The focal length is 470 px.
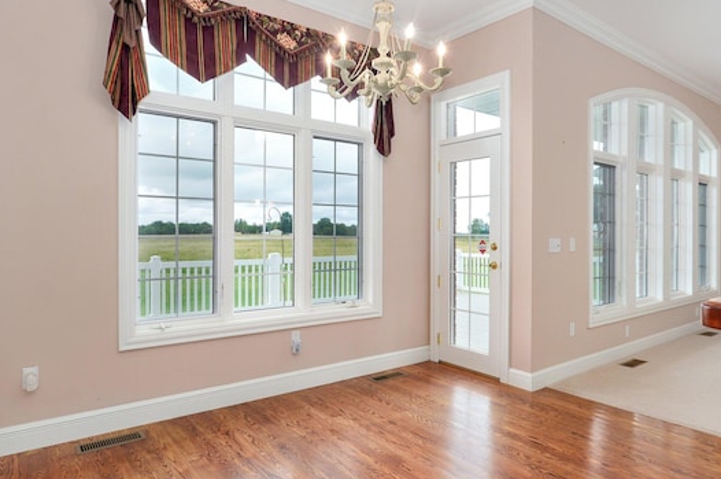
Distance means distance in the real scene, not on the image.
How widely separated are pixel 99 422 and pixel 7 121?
5.98ft

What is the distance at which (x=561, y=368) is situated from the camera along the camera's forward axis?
4.00 metres

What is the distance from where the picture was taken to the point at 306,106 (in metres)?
3.83

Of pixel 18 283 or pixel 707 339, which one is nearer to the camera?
pixel 18 283

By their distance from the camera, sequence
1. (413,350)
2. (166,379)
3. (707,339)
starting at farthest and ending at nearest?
(707,339)
(413,350)
(166,379)

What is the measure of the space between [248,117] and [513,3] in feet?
7.58

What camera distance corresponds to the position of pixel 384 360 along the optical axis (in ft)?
14.0

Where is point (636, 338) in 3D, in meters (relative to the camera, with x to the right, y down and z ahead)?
(2.88, 1.03, 4.91)

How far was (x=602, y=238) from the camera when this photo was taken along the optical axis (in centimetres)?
476

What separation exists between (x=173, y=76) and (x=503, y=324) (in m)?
3.16

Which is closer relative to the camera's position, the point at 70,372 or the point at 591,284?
the point at 70,372

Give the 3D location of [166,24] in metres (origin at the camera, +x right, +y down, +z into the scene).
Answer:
(-1.26, -1.40, 3.08)

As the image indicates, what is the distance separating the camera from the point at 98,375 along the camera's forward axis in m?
2.93

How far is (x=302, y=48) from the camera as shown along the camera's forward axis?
3641mm

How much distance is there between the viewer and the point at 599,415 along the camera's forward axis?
325cm

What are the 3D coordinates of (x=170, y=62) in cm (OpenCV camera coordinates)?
(-126, -118, 317)

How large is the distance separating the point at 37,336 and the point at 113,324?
1.26ft

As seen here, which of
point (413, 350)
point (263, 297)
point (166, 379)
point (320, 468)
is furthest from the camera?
point (413, 350)

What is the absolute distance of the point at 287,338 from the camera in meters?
3.71

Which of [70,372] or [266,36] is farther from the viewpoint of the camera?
[266,36]

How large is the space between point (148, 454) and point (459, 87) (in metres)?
3.73

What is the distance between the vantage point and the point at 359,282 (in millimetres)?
4250

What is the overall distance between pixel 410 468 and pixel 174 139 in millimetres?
2585
